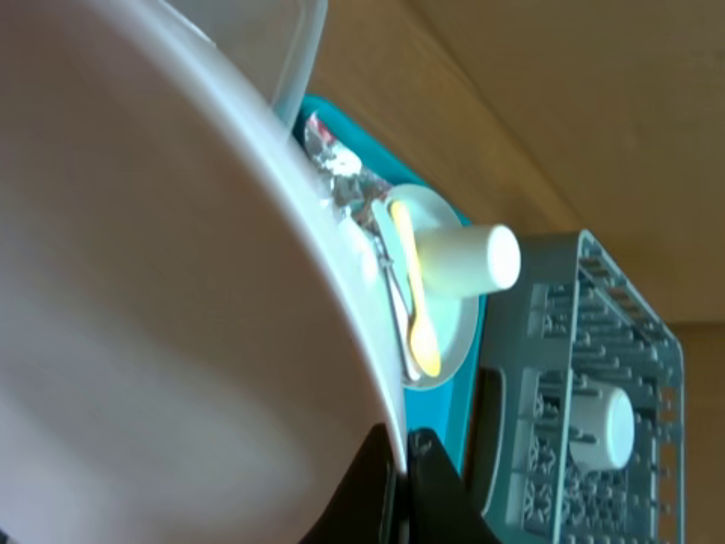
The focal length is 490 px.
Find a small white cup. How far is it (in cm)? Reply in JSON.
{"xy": [468, 254], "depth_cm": 43.0}
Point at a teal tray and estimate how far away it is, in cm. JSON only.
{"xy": [438, 407], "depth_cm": 48.6}
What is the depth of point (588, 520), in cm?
71.1
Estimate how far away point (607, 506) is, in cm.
76.2
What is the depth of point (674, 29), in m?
0.47
